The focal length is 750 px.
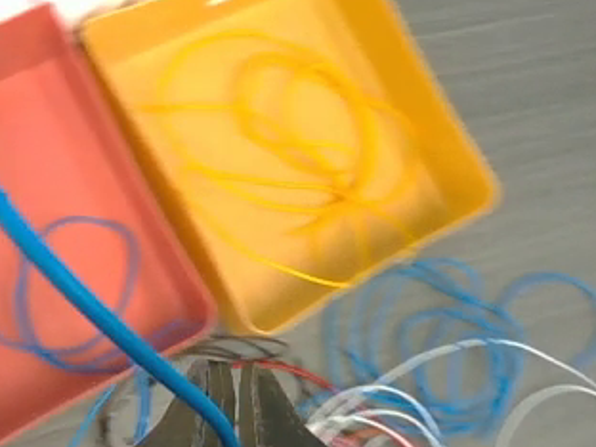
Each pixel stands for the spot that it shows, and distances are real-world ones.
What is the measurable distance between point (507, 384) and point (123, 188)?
28.5 centimetres

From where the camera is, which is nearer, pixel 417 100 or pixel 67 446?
pixel 67 446

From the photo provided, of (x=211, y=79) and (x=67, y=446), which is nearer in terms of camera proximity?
(x=67, y=446)

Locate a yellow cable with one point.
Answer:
(276, 132)

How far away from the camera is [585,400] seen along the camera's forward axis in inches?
20.67

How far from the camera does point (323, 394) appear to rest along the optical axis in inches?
18.37

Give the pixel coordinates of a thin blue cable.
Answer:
[20, 226]

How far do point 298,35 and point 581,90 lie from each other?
0.222 m

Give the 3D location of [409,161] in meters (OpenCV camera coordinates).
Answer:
(0.075, -0.041, 0.520)

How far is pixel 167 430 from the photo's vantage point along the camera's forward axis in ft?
0.319

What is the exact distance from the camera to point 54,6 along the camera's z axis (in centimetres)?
41.2

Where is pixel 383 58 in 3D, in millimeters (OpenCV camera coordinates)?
(55, -107, 505)

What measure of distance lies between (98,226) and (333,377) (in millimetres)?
173

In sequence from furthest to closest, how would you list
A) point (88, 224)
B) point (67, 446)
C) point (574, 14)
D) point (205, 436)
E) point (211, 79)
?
point (574, 14), point (211, 79), point (88, 224), point (67, 446), point (205, 436)

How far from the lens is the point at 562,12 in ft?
1.940

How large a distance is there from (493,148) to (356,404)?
210mm

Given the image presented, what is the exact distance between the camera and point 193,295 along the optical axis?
1.370 feet

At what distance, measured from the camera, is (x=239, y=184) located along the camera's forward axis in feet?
1.579

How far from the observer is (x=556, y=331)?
53.0 cm
